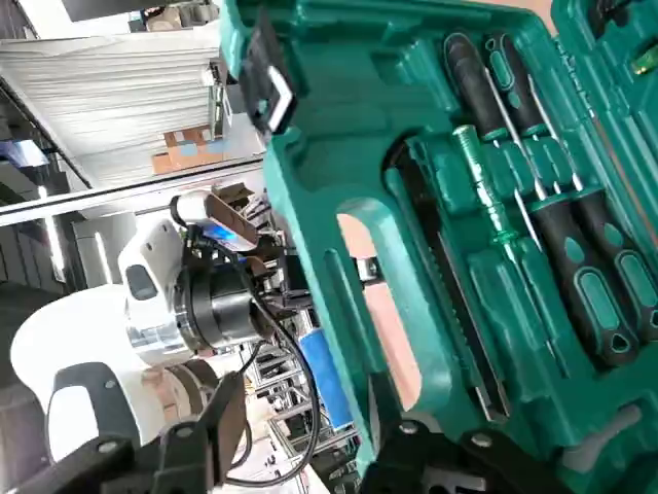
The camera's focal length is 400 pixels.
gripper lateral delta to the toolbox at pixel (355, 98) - right: 21 millimetres
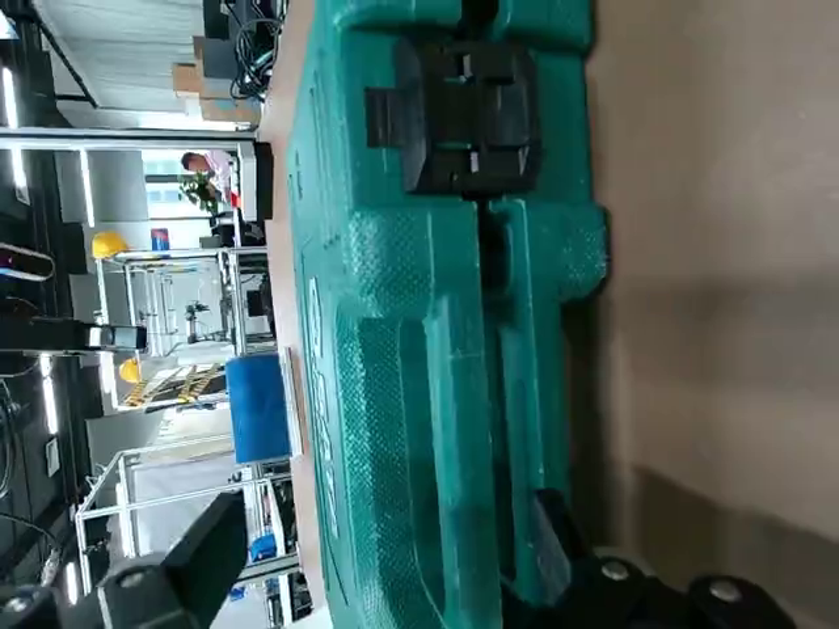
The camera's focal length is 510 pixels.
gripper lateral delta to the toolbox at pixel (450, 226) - right: 17 millimetres
